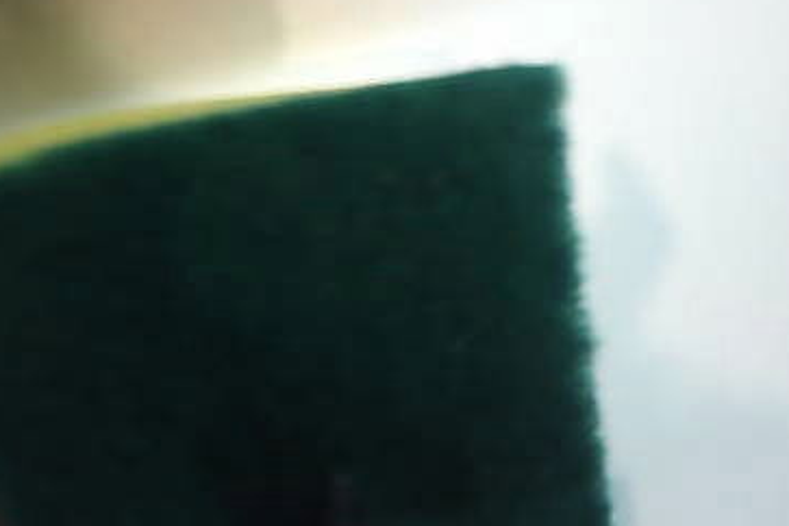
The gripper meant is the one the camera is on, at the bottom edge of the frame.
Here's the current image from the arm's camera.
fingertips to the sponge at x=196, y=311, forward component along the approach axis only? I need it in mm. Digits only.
5
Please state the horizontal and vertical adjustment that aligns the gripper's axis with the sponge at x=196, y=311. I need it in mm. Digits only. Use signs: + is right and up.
[-2, 22]
